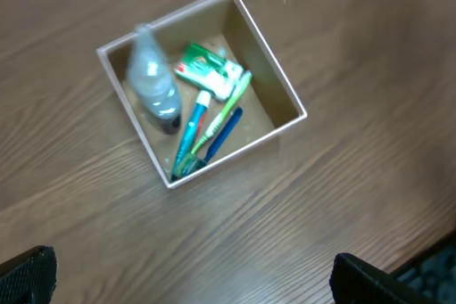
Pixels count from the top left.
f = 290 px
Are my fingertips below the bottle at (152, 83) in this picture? Yes.
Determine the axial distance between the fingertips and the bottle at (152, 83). About 242 mm.
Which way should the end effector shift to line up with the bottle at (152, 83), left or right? That's left.
